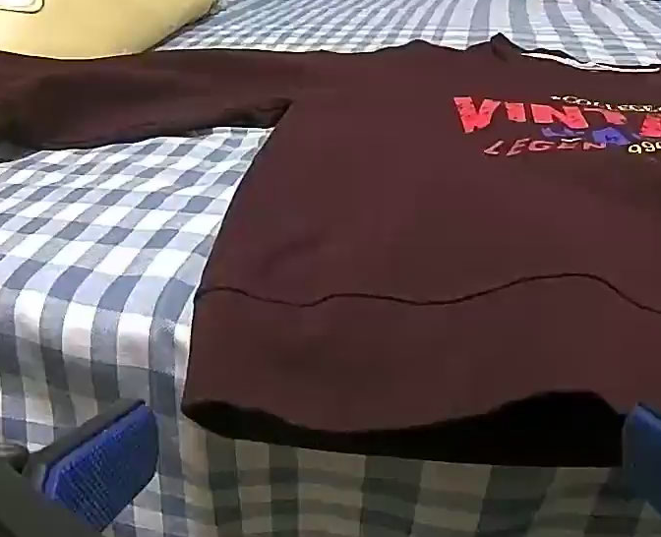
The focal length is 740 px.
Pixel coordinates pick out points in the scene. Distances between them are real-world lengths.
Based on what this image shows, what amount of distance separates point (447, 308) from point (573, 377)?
6.6 centimetres

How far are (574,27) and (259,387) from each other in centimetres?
90.9

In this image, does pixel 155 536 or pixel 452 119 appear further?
pixel 452 119

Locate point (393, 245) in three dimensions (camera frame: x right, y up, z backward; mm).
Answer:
(31, 11, -353)

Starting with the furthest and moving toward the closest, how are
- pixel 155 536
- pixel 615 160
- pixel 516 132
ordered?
pixel 516 132
pixel 615 160
pixel 155 536

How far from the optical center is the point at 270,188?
0.426 m

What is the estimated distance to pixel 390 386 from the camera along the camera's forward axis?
0.940 ft

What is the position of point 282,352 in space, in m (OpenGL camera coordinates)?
(-0.020, -0.035, -0.299)

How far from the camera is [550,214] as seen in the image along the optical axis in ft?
1.196

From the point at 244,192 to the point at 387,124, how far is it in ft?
0.477

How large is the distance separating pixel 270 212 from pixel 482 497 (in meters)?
0.186

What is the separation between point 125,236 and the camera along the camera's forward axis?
1.299 feet

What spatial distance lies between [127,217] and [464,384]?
237mm

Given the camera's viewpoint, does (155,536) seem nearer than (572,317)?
No

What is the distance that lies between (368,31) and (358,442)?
0.794 metres

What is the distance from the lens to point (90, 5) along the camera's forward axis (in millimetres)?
767

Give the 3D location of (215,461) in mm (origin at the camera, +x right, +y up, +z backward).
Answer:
(-56, -93, -342)

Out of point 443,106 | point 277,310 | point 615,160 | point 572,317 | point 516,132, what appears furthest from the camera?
point 443,106

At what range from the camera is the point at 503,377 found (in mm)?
271

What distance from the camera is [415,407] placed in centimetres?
27.8

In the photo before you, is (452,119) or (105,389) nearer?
(105,389)

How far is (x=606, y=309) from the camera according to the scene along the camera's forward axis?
28.8 centimetres

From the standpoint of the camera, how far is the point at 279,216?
1.287ft
